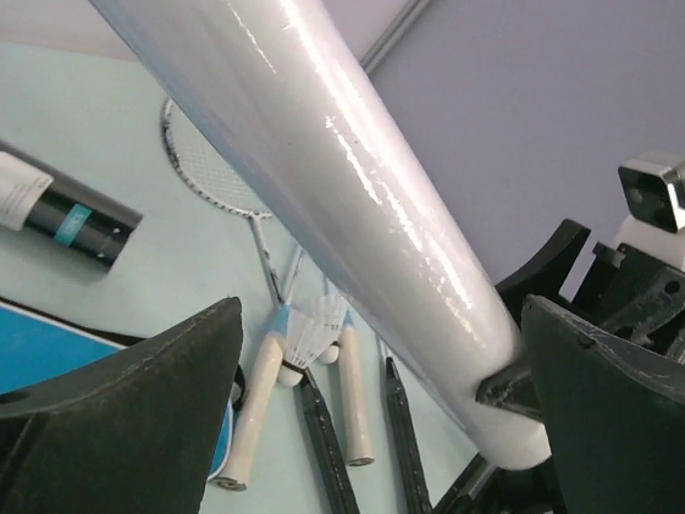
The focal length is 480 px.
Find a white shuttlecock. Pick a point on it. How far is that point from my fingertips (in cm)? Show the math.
Where the fingertips would meet: pixel (381, 308), depth: about 14.9 cm
White shuttlecock: pixel (308, 336), depth: about 53.1 cm
Forward = object depth - fingertip depth = 53.1 - 14.9 = 38.2 cm
Right of the fingertips: about -8.6 cm
Down from the fingertips: about 7.7 cm
Straight-line distance = sqrt(forward^2 + right^2 + down^2) = sqrt(38.2^2 + (-8.6)^2 + 7.7^2) = 39.9 cm
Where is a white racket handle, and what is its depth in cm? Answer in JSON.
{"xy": [235, 474], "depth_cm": 40.5}
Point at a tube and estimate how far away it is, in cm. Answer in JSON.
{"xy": [232, 31], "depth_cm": 15.1}
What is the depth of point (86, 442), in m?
0.072
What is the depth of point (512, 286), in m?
0.321
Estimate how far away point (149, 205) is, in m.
0.534
